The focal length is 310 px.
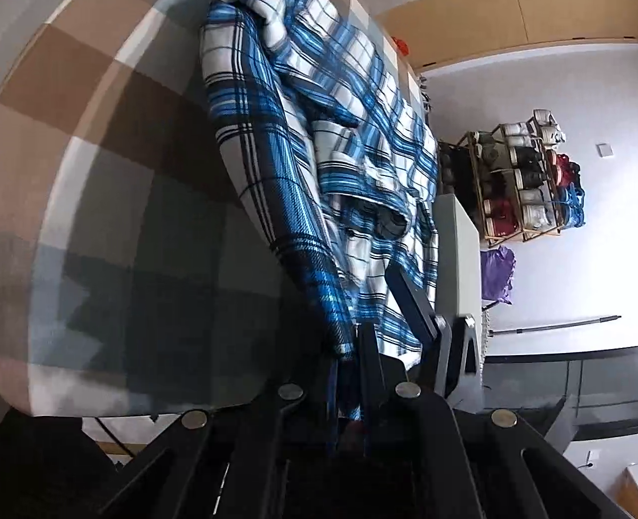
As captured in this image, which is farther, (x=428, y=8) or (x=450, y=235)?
(x=428, y=8)

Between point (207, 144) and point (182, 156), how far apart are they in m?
0.025

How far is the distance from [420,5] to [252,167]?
2172 millimetres

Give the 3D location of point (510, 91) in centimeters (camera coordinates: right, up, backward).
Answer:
(125.9, 113.8, -156.6)

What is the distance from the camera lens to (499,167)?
1.444 m

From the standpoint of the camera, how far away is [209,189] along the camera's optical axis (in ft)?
0.697

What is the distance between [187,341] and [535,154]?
5.816 feet

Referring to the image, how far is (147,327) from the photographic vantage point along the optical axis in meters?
0.166

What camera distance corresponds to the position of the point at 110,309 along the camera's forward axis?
14.5 cm

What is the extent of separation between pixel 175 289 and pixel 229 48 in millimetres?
146

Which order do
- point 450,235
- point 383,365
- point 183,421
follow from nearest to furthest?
point 183,421, point 383,365, point 450,235

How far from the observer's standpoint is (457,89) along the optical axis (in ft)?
5.877

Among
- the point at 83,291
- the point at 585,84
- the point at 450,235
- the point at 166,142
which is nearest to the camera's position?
the point at 83,291

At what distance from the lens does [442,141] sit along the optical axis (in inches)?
72.23

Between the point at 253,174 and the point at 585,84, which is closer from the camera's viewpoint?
the point at 253,174

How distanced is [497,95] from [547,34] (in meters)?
0.735

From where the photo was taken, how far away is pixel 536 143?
1.292m

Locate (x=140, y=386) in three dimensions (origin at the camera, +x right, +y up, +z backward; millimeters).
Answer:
(-109, -76, -153)

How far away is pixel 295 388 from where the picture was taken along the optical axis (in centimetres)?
7.7

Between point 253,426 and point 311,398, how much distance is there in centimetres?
1.8

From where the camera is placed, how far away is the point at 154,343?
16.8 centimetres

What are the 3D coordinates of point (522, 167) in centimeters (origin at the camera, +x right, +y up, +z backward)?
(106.7, 49.3, -133.4)

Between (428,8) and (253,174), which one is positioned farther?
(428,8)
